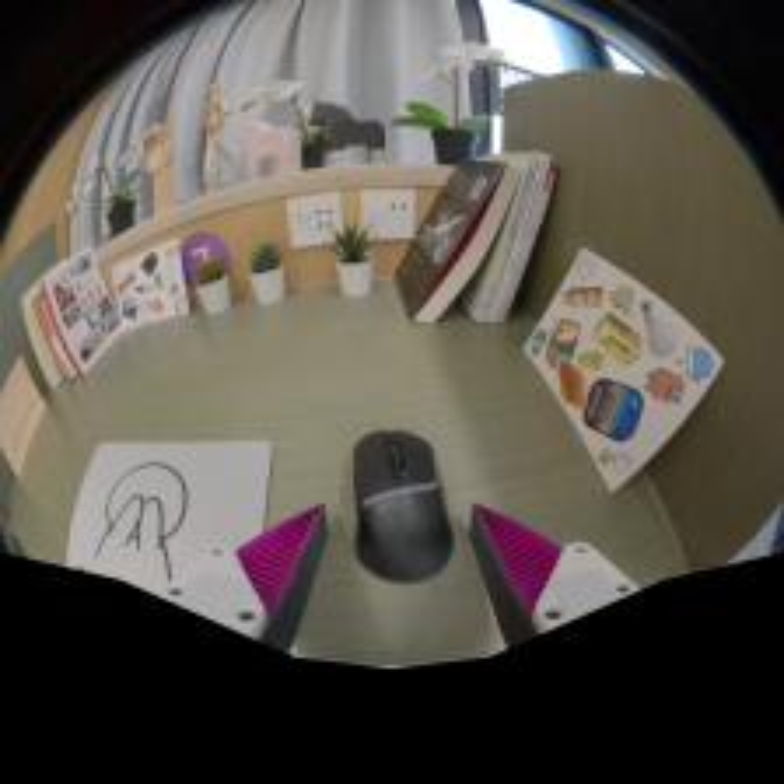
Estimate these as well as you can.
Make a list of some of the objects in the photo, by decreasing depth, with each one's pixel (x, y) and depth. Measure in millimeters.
white power socket: [386, 215]; 434 mm
small potted succulent: [355, 271]; 426 mm
small potted succulent: [267, 264]; 424 mm
white power socket: [313, 218]; 422 mm
small potted succulent: [211, 278]; 420 mm
purple round card: [201, 246]; 415 mm
book: [495, 285]; 357 mm
book: [474, 201]; 306 mm
sticker sheet: [628, 372]; 201 mm
black computer mouse: [404, 530]; 162 mm

